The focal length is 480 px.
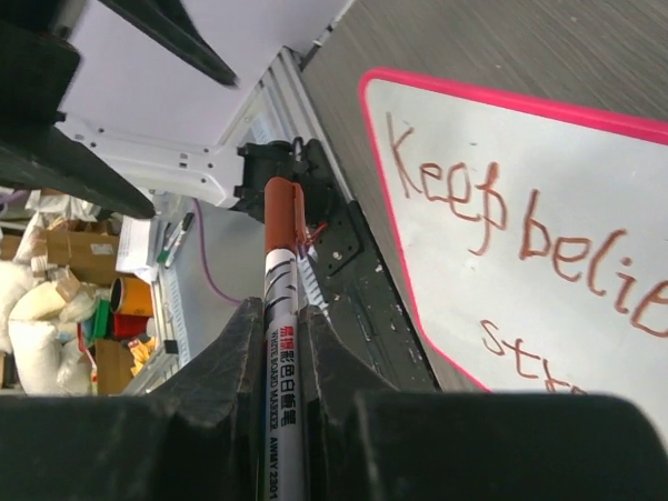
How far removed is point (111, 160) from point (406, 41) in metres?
0.373

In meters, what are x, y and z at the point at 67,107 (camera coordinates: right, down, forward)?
(-0.430, -0.232, 0.740)

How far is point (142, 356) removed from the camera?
2694mm

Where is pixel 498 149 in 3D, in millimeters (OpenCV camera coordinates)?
(82, -51, 248)

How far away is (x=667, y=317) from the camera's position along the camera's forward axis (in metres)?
0.220

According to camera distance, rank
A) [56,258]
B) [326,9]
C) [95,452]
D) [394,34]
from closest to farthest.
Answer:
[95,452] < [394,34] < [326,9] < [56,258]

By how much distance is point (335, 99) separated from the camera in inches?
26.81

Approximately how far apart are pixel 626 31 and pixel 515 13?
0.370 ft

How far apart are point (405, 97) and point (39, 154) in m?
0.197

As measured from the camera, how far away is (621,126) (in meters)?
0.187

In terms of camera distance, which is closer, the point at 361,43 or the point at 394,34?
the point at 394,34

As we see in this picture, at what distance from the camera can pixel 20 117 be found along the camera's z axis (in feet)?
0.670

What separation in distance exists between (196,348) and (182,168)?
45.6 cm

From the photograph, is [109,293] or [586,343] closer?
[586,343]

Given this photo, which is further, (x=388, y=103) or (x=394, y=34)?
(x=394, y=34)

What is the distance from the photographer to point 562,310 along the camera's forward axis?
0.277m

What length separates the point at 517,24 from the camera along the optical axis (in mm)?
484

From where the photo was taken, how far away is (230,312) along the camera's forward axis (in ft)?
2.610

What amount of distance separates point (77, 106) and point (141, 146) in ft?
1.170

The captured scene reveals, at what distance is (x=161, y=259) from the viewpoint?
3.321 feet

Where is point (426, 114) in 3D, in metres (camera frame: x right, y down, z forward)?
(0.052, -0.078, 0.281)

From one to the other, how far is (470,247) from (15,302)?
3.431 meters

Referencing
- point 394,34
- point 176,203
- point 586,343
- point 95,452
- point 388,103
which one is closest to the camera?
point 95,452
